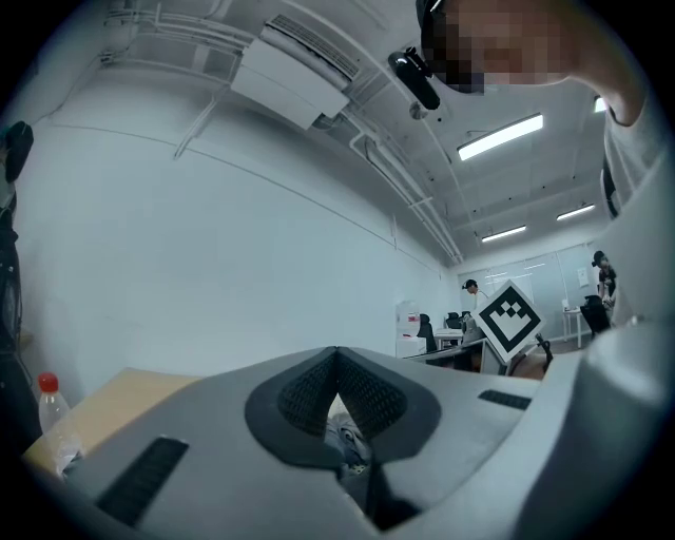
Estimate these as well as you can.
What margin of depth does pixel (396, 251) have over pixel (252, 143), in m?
~1.28 metres
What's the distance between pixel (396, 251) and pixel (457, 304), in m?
~4.02 metres
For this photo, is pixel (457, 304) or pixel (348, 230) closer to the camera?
Pixel (348, 230)
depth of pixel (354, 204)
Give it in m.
~1.98 metres
